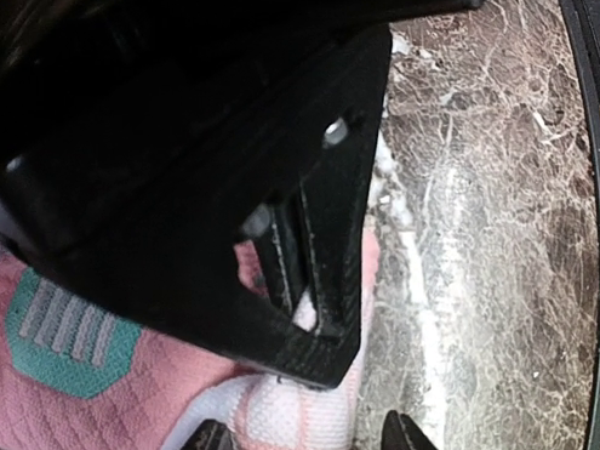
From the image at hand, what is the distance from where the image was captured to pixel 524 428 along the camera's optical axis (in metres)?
0.118

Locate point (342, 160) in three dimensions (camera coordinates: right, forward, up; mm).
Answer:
(7, 71, 11)

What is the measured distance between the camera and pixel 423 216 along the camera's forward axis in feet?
0.456

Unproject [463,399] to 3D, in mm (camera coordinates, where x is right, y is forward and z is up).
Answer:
(54, 122, -58)

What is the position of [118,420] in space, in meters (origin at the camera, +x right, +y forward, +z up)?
(-0.053, 0.105, -0.057)

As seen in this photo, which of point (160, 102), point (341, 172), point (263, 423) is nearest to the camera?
point (160, 102)

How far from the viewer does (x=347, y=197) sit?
0.248 feet

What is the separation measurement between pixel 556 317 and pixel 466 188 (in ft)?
0.193

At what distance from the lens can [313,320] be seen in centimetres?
8.4

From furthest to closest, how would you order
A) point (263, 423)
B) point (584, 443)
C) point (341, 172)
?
point (584, 443) → point (263, 423) → point (341, 172)

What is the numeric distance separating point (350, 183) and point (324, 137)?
0.053 feet

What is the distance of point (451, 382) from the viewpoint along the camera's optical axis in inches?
4.86

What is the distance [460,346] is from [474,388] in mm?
16

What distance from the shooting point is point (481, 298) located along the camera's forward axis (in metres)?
0.131

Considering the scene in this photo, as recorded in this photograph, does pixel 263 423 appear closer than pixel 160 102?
No

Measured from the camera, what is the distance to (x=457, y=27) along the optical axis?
0.164 meters

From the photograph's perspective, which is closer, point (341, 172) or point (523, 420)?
point (341, 172)

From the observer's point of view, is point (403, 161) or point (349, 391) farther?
point (403, 161)

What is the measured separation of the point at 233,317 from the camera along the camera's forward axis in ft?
0.177

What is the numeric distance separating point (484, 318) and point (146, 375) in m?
0.109

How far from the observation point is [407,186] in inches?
5.60

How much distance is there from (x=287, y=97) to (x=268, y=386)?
0.241 ft

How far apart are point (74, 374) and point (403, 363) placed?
0.337 ft
